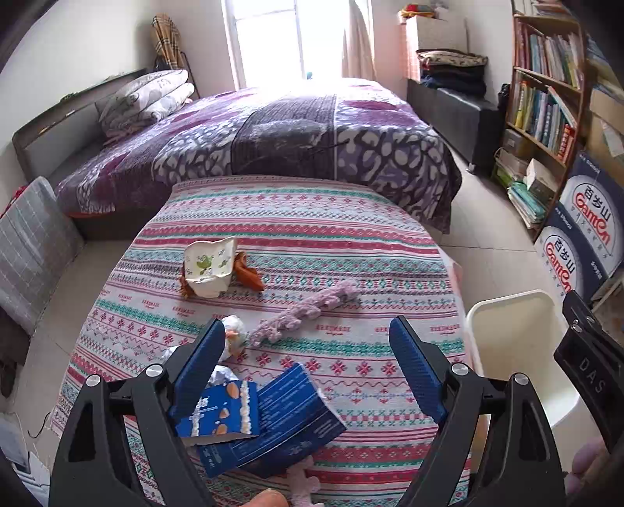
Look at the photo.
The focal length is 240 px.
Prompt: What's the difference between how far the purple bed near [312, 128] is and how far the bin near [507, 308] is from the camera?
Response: 25.5 centimeters

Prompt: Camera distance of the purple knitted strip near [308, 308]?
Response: 28.7 centimeters

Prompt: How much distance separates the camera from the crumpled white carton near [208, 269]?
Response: 32.8 centimeters

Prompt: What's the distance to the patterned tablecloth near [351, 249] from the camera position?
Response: 35.8 centimeters

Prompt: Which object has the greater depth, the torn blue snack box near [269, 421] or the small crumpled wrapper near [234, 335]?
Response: the small crumpled wrapper

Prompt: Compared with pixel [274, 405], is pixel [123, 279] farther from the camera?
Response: yes

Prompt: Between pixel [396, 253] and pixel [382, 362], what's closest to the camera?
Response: pixel [382, 362]

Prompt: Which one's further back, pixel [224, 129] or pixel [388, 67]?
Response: pixel [388, 67]

